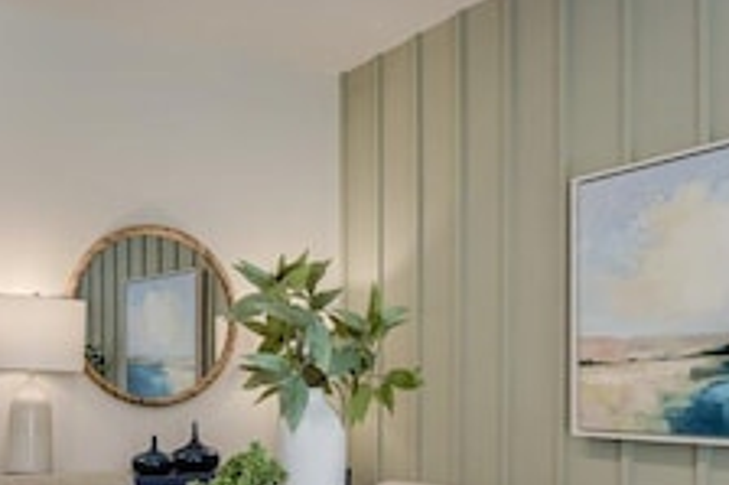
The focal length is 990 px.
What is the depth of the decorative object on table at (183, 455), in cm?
412.5
